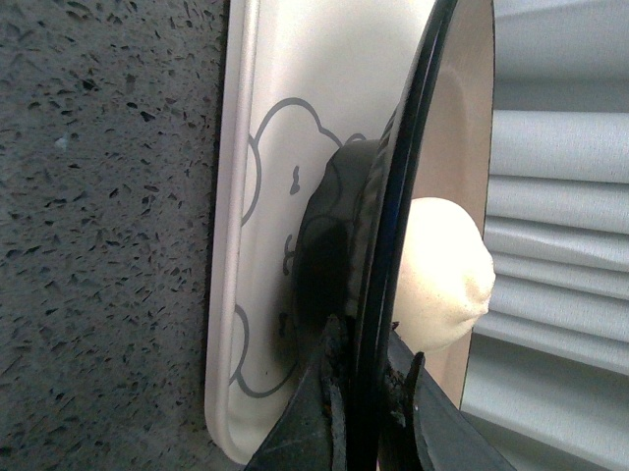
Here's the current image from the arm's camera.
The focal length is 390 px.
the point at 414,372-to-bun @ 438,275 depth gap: 59 mm
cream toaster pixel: not found
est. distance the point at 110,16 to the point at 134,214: 43 mm
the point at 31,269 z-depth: 77 mm
